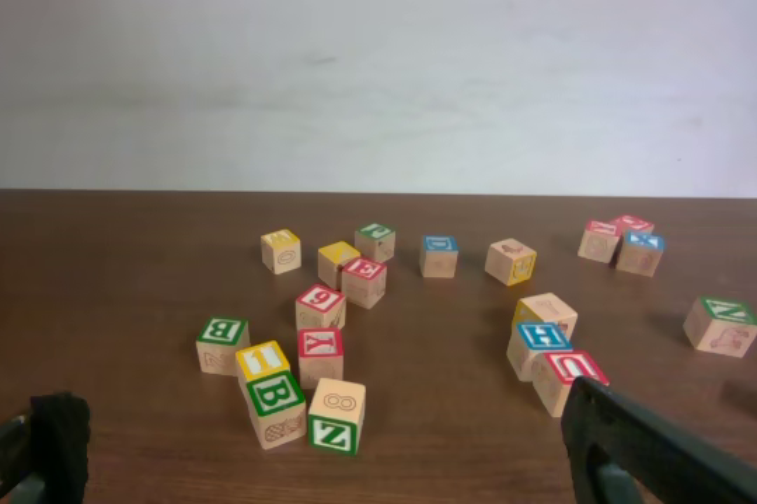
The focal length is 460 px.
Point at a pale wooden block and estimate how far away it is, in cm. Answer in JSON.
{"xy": [337, 403], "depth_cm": 27.2}
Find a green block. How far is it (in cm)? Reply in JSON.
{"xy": [331, 433], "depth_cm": 26.9}
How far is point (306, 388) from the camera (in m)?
0.320
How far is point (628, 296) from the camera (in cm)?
41.0
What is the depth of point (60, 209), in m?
0.598
